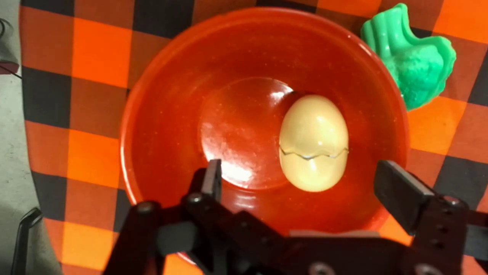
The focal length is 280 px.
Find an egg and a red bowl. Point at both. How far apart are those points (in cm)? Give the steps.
Egg: pixel (313, 130), depth ~ 17.0 cm
Red bowl: pixel (171, 114), depth ~ 18.3 cm
Offset in the image plane ~ 9.0 cm
Depth offset = 18.3 - 17.0 = 1.3 cm
Total distance = sqrt(offset in the image plane**2 + depth offset**2) = sqrt(9.0**2 + 1.3**2) = 9.1 cm
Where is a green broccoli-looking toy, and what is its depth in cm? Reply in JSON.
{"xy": [413, 72], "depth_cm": 15.0}
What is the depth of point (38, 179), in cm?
22.7
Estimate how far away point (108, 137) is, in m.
0.217
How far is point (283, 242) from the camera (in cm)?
8.5
